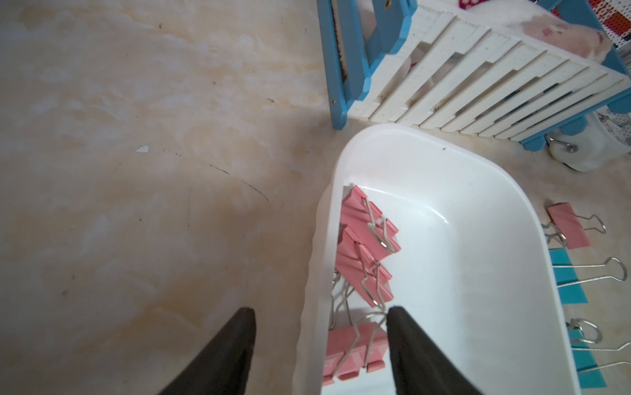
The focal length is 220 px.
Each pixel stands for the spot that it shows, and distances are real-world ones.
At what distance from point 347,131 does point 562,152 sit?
1.075ft

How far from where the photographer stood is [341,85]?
19.3cm

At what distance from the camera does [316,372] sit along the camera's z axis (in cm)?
8.5

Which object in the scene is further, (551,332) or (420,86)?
(420,86)

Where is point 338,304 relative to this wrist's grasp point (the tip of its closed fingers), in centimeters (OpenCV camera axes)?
(1.5, 2.2, 6.1)

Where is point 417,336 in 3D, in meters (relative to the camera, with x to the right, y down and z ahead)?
(0.034, 0.045, 0.075)

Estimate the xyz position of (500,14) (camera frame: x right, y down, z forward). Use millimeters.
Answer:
(173, -159, 207)

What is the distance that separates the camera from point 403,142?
0.15 m

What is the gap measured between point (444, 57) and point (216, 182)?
185 millimetres

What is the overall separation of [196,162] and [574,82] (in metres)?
0.34

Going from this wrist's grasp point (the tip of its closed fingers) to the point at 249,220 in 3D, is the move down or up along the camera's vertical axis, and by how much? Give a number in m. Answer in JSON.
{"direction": "up", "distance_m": 0.034}

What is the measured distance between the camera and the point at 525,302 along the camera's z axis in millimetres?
155

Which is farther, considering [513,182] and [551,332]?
[513,182]

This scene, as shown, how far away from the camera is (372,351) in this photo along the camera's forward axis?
14.4cm

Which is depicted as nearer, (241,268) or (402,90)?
(241,268)

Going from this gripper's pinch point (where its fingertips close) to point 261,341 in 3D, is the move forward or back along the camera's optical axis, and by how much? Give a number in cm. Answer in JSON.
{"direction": "forward", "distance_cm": 4.2}

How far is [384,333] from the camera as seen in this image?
152 mm

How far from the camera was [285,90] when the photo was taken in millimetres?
199

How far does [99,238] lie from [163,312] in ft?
0.17

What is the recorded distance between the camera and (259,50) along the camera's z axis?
202 mm

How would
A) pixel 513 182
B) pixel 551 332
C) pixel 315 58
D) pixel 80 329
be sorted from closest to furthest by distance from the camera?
pixel 80 329 < pixel 551 332 < pixel 513 182 < pixel 315 58

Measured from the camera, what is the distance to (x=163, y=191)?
0.470 feet

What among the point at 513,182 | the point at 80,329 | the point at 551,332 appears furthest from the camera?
the point at 513,182

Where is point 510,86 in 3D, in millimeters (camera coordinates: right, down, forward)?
(173, -91, 197)

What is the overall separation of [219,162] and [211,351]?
120mm

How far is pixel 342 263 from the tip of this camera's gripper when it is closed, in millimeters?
64

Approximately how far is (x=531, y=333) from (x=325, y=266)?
16.1 centimetres
